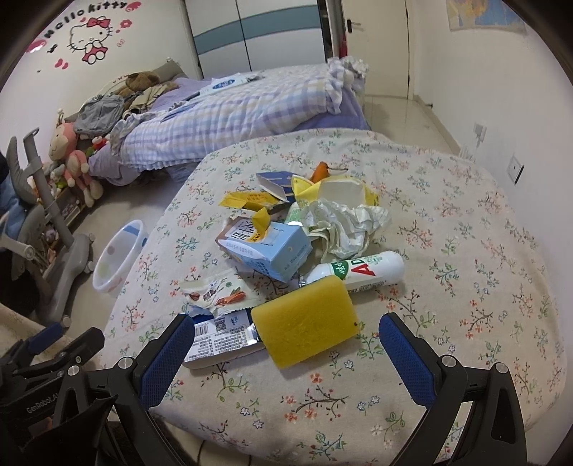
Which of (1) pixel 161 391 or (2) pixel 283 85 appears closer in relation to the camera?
(1) pixel 161 391

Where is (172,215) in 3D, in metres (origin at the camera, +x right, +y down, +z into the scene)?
(-0.233, -0.074, 0.397)

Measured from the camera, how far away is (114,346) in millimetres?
224

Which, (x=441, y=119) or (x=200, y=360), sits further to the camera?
(x=441, y=119)

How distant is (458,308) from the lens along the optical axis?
20.2 cm

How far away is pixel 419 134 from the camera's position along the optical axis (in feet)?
4.079

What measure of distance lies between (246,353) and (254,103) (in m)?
0.632

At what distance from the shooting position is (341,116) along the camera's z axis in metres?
0.485

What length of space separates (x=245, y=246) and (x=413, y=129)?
1.744 meters

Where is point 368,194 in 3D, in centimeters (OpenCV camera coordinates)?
(10.4, -7.4, 26.6)

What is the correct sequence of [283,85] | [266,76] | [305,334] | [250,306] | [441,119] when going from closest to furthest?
[305,334] < [250,306] < [283,85] < [266,76] < [441,119]

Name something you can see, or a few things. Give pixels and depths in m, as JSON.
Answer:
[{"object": "blue milk carton", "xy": [271, 251], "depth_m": 0.205}, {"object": "yellow sponge", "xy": [304, 322], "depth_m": 0.182}, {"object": "snack wrapper", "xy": [214, 292], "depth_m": 0.242}, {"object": "blue barcode box", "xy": [222, 337], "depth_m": 0.200}, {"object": "white bottle", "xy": [362, 270], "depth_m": 0.215}]

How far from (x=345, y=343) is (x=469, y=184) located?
1.351ft

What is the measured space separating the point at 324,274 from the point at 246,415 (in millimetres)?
162

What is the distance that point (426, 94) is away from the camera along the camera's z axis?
153.8 cm

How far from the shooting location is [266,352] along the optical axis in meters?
0.209

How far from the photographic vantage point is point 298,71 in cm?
103.5

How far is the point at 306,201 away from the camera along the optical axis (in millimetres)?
255
